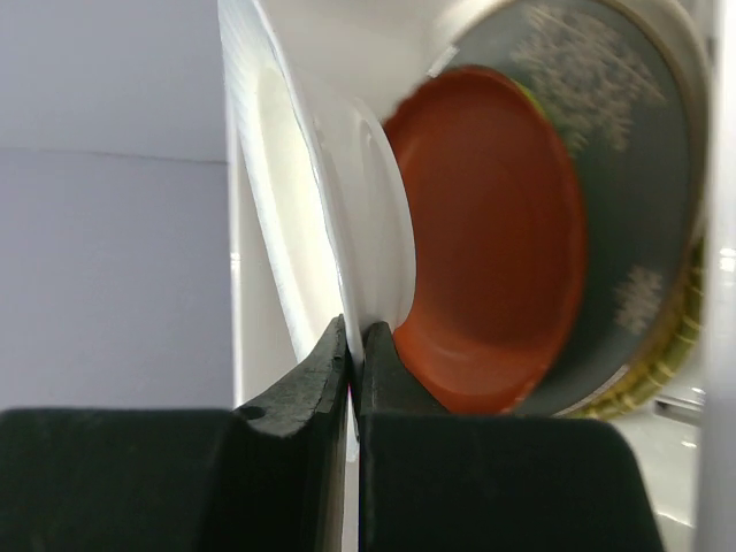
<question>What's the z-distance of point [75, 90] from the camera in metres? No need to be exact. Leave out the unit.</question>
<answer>0.50</answer>
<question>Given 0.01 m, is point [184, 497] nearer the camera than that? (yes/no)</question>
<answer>No</answer>
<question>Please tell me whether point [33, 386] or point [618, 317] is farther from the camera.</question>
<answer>point [33, 386]</answer>
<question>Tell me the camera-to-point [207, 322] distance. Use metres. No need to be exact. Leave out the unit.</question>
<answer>0.80</answer>
